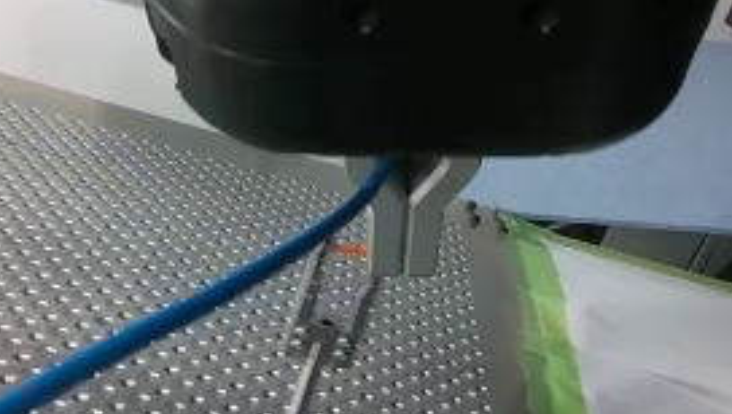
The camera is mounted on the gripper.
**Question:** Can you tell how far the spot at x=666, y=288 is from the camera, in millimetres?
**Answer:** Approximately 787 millimetres.

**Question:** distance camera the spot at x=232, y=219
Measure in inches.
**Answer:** Approximately 26.0 inches.

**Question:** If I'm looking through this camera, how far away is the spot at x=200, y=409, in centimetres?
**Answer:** Approximately 45.7 centimetres.

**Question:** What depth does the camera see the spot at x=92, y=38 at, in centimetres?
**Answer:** Approximately 121.4 centimetres.

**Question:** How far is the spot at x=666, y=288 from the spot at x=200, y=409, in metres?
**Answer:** Approximately 0.503 metres.

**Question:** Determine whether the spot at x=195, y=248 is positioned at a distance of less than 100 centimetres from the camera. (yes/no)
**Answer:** Yes.

